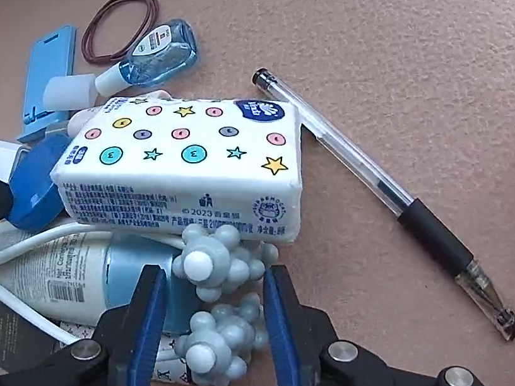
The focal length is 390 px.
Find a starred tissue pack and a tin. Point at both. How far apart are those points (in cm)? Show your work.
Starred tissue pack: pixel (187, 168), depth ≈ 11.0 cm
Tin: pixel (35, 190), depth ≈ 16.0 cm
Gap across the image ≈ 7.2 cm
Depth gap = 16.0 - 11.0 = 5.0 cm
Distance = sqrt(gap across the image^2 + depth gap^2) = sqrt(7.2^2 + 5.0^2) = 8.8 cm
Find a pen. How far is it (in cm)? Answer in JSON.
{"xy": [376, 187], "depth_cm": 13.4}
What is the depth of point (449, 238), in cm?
11.5
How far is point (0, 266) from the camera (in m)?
0.164
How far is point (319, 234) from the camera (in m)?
0.141
